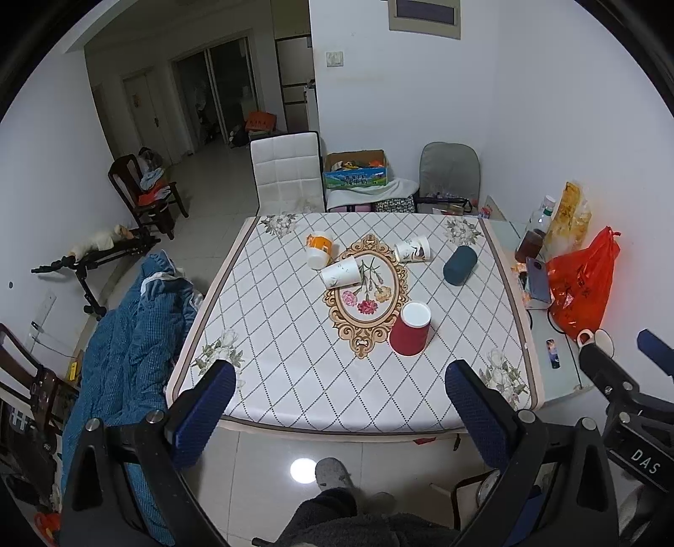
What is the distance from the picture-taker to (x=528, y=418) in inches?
2.39

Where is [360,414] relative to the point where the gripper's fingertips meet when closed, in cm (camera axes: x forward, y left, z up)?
(30.4, -4.1, -20.9)

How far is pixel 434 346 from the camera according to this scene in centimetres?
51.5

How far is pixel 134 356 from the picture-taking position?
765 mm

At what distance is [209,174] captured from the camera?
2832 mm

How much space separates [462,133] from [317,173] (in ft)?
2.788

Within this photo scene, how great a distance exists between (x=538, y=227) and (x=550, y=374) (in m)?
0.403

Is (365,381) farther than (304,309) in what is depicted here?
No

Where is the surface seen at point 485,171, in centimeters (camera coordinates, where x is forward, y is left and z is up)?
(119.4, -83.4, 63.9)

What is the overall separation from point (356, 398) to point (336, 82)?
4.475ft

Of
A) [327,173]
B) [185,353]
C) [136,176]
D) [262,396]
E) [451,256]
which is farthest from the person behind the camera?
[136,176]

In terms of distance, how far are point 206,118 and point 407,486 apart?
212.53 inches

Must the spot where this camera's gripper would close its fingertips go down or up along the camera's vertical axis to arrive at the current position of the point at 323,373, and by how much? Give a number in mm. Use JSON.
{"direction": "down", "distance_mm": 149}

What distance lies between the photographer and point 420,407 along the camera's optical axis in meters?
0.431

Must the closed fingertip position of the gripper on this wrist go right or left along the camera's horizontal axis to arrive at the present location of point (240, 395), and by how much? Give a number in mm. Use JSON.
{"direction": "left", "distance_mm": 202}

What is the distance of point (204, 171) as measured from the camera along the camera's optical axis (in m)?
2.933

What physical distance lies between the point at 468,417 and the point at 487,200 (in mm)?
1451

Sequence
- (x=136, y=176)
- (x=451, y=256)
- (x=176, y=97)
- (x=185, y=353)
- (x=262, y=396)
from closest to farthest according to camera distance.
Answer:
1. (x=262, y=396)
2. (x=185, y=353)
3. (x=451, y=256)
4. (x=136, y=176)
5. (x=176, y=97)

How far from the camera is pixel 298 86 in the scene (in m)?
2.872

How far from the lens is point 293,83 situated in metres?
2.836

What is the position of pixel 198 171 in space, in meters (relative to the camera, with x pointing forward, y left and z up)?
(2.966, 1.950, 1.552)

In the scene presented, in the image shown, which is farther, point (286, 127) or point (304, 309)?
point (286, 127)

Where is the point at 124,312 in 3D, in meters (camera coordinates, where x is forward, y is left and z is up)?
(0.910, 1.024, -0.142)

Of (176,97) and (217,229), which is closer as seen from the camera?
(217,229)

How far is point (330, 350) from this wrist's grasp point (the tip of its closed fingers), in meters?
0.415

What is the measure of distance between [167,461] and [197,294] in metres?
1.197

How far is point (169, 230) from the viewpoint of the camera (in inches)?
78.12
